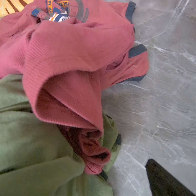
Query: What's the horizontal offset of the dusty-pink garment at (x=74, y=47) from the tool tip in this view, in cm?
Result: It's 1.1 cm left.
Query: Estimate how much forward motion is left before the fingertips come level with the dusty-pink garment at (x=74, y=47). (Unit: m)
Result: Around 0.059 m to go.
